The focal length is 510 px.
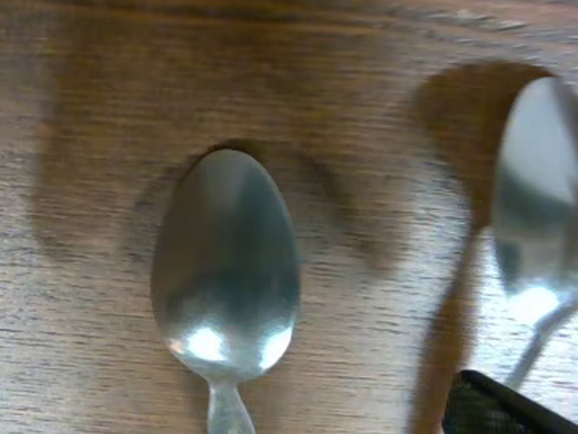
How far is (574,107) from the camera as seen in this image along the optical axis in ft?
0.288

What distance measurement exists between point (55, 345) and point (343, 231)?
7.3cm

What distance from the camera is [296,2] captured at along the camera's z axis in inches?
2.99

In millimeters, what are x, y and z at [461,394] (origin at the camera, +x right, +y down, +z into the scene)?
(30, 32, 96)

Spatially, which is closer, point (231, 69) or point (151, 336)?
point (231, 69)

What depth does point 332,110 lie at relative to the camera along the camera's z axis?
0.086m

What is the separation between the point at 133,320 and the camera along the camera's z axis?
0.363 ft

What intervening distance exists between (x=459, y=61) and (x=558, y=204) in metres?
0.027

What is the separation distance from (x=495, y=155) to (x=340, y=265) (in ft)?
0.112

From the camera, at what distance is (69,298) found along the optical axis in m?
0.106

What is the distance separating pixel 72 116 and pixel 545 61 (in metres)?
0.076

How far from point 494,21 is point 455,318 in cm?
6.3

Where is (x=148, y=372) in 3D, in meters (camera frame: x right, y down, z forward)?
(-0.035, 0.038, 0.121)

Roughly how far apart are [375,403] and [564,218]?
6.8 cm

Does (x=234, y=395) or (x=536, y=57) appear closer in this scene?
(x=536, y=57)

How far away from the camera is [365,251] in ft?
0.341

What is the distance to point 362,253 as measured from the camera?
0.341 ft

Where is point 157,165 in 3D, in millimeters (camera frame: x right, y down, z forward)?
(-24, -9, 89)

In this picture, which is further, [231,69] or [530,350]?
[530,350]

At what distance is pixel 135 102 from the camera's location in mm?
82

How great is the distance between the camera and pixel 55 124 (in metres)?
0.083
